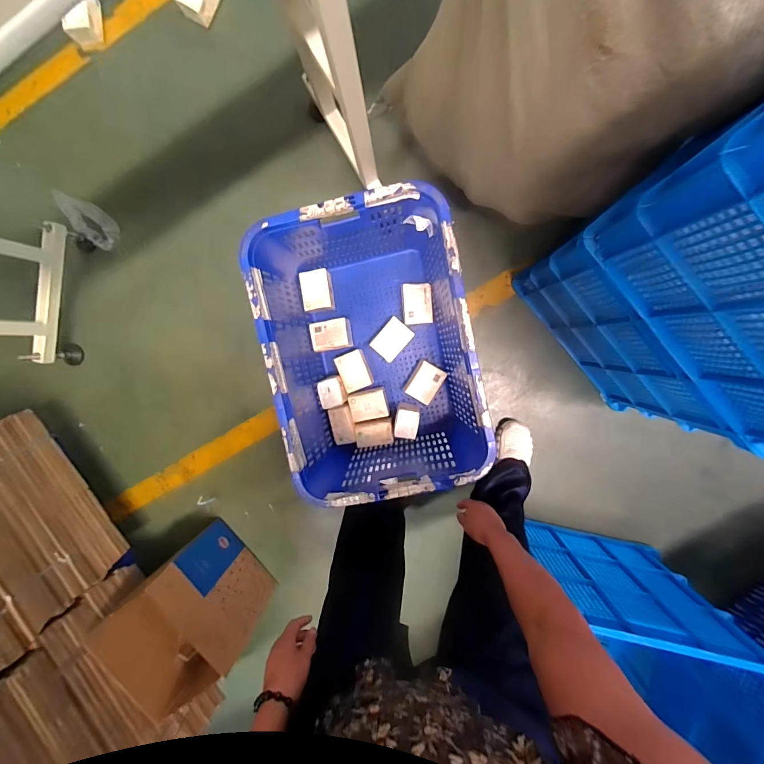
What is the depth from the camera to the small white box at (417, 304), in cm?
115.6
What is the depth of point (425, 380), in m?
1.15
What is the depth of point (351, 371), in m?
1.16
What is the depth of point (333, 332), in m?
1.15
